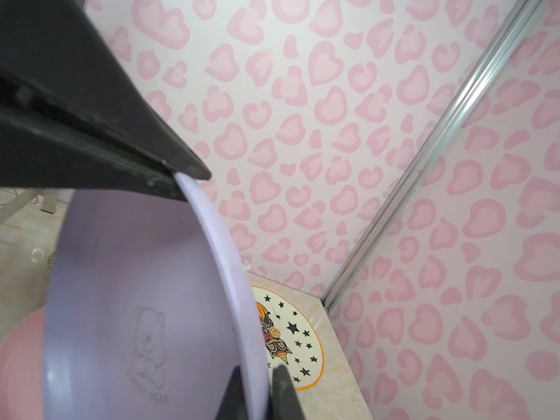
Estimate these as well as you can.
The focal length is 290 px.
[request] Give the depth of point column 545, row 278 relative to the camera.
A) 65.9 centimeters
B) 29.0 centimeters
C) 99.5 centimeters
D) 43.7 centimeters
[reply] D
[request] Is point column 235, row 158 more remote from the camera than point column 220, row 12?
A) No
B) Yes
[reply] B
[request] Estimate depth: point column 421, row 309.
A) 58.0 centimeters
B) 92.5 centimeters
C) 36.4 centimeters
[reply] A
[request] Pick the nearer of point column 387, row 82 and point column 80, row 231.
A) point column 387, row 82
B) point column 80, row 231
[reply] B
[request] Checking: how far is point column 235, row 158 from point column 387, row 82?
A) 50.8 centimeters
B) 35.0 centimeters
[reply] B
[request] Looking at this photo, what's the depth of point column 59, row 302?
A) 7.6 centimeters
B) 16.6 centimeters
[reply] B
